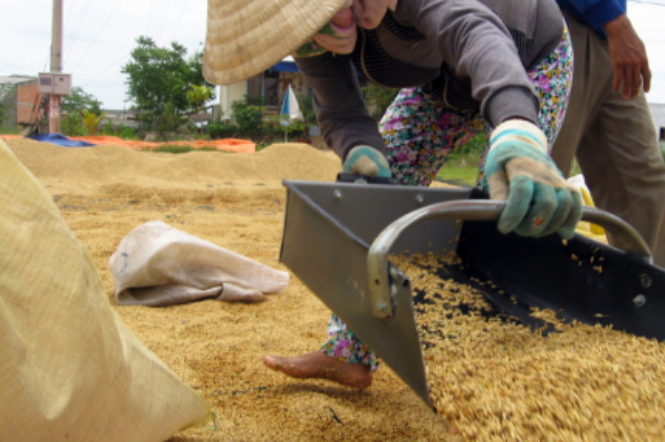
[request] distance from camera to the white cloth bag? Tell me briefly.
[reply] About 1.96 metres from the camera.
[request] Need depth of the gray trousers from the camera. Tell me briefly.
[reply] Maybe 1.73 metres.
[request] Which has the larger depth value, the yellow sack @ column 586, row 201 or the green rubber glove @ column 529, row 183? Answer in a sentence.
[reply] It would be the yellow sack.
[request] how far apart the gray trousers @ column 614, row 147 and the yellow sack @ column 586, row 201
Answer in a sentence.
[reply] I'd say 0.80 metres.
